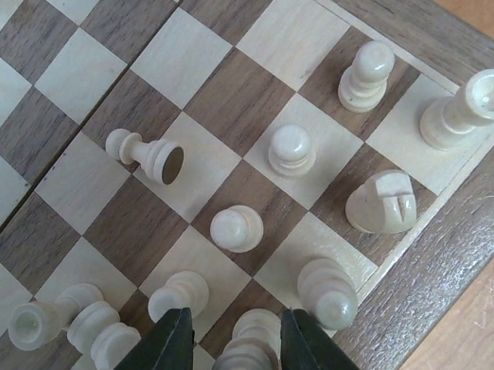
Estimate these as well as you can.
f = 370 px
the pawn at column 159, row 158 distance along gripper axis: 4.5 cm
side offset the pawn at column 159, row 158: 2.6 cm left
